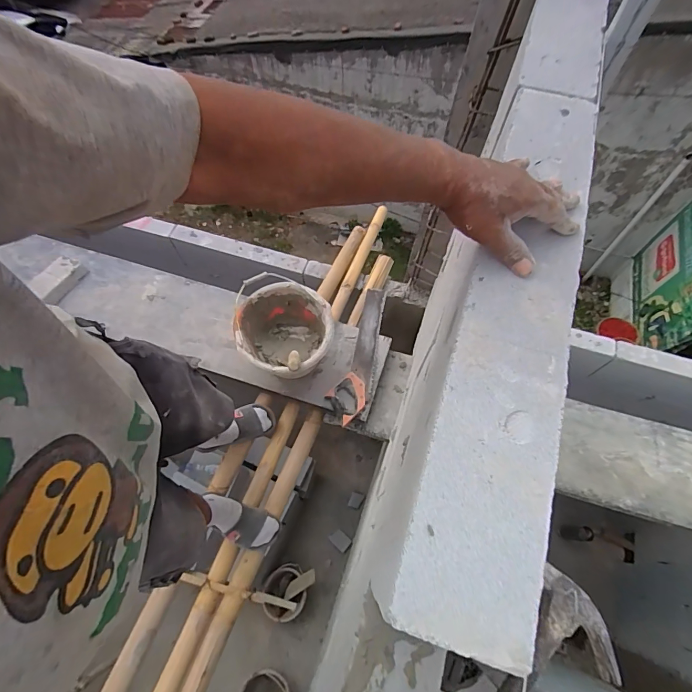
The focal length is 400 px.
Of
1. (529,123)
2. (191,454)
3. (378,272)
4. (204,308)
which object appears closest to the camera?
(529,123)

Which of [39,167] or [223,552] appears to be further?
[223,552]

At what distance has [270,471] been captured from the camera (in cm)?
124.8

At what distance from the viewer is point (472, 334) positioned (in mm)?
356

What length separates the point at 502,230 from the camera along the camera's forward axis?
351mm

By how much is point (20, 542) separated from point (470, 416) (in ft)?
1.01

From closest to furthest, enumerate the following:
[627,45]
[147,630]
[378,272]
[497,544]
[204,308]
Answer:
[497,544], [627,45], [147,630], [204,308], [378,272]

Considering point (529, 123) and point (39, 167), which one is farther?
point (529, 123)

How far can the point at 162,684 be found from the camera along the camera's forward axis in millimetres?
987

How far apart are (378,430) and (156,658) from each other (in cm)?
86.2

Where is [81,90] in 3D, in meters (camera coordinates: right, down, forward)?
(-0.137, -0.132, 0.204)

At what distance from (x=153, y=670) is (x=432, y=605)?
1.17 metres

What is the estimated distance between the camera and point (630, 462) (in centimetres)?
125.8

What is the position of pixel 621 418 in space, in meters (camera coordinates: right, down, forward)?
(0.931, 0.243, 1.335)

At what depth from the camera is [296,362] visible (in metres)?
1.05

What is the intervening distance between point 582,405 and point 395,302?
2.485ft

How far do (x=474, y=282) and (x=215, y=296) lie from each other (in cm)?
123.9

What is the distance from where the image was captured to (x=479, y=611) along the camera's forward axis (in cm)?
27.1

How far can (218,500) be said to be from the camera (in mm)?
1115

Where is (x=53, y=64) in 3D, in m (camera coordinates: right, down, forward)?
(-0.144, -0.139, 0.196)

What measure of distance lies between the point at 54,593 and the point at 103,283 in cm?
146.6

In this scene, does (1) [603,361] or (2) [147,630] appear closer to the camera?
(2) [147,630]

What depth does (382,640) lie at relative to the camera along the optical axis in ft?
1.39
